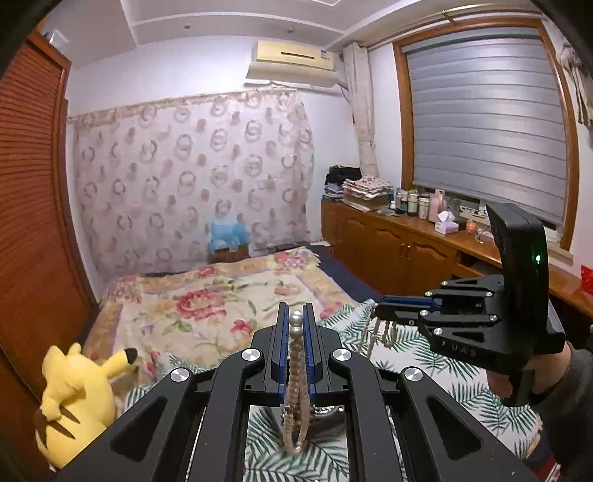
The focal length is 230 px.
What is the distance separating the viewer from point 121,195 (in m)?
1.542

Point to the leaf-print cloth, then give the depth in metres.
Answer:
(419, 354), 0.388 metres

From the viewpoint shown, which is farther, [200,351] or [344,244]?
[344,244]

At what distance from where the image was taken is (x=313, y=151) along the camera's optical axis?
2169mm

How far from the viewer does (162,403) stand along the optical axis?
0.050 m

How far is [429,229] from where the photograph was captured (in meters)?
1.347

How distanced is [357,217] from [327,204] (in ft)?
1.573

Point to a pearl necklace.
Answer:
[295,376]

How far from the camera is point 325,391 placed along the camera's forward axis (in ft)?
0.205

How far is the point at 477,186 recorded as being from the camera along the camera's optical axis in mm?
1246

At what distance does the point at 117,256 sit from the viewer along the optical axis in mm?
1644

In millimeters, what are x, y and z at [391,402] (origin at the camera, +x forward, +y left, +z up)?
(59, -33, -55)

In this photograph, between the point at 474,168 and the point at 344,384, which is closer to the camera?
the point at 344,384

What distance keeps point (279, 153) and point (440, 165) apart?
1.420 metres

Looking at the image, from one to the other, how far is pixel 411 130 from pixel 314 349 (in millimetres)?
2127

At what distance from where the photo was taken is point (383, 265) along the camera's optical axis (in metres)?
1.681

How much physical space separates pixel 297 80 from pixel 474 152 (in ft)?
5.550

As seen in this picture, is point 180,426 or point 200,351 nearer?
point 180,426

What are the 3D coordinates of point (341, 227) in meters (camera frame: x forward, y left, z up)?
(2.138, -0.421, 0.124)
